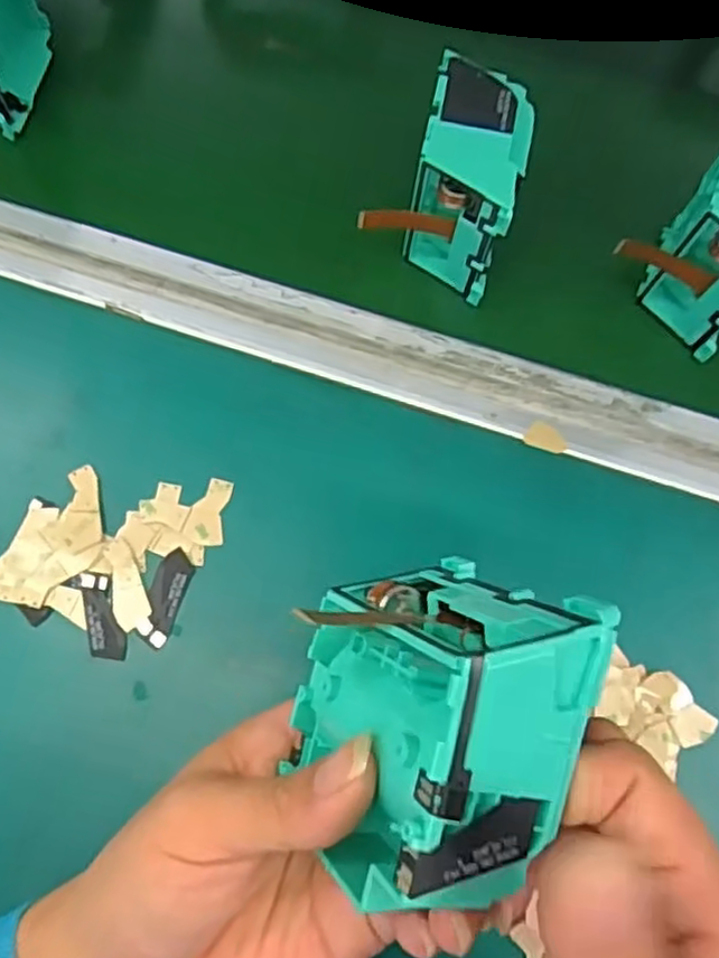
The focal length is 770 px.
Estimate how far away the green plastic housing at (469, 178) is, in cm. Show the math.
Edge pixels: (494, 70), (445, 284)
True size: about 9.5 cm
Size in pixels = sqrt((494 - 445)^2 + (284 - 70)^2) = 220 px
Distance = focal length * true size / size in pixels = 770 * 9.5 / 220 = 33.2 cm
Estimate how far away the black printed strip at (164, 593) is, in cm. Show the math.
Edge pixels: (183, 551), (147, 643)
True size: about 4.1 cm
Size in pixels = sqrt((183 - 147)^2 + (643 - 551)^2) = 99 px
Distance = focal length * true size / size in pixels = 770 * 4.1 / 99 = 31.9 cm
